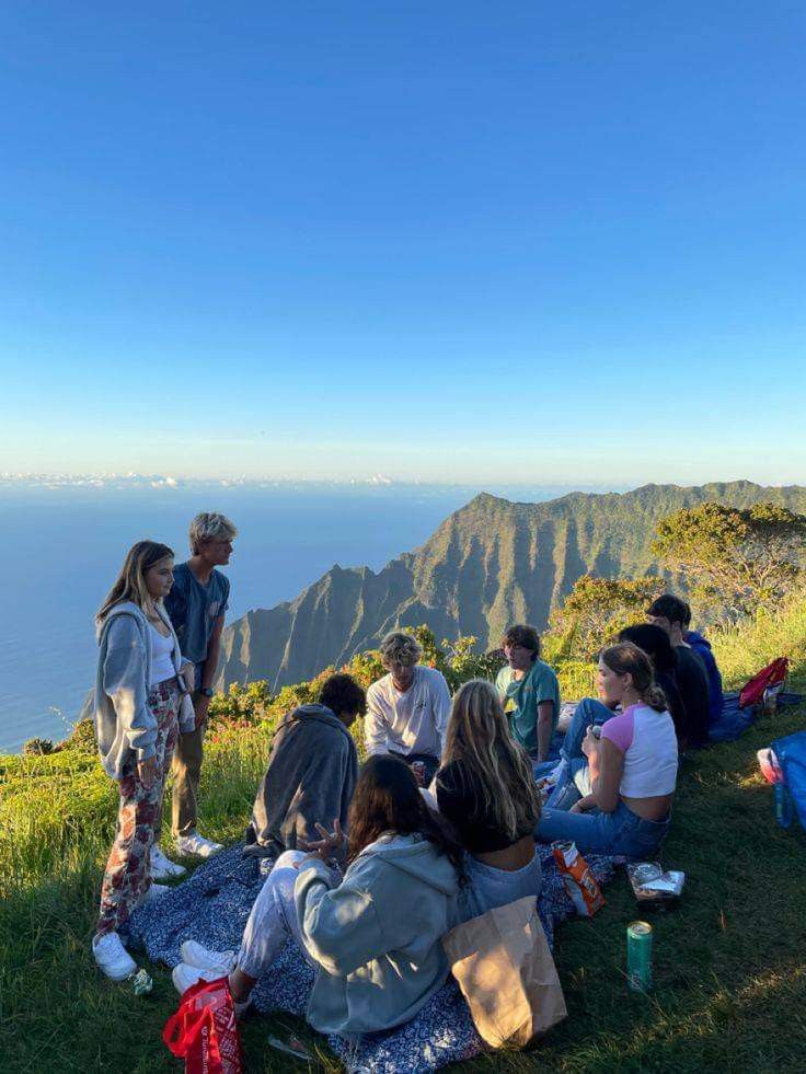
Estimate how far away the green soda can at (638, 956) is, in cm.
266.4
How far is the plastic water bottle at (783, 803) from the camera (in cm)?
386.5
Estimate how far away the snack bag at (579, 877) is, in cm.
321.9
